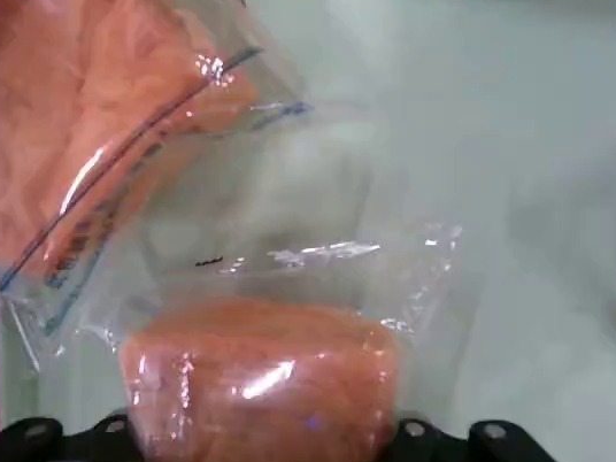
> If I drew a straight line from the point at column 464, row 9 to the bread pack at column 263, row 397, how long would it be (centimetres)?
The distance is about 11.9 cm.
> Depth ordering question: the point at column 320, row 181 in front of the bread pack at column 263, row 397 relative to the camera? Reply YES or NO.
NO.
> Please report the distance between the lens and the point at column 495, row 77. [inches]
About 5.3 in.
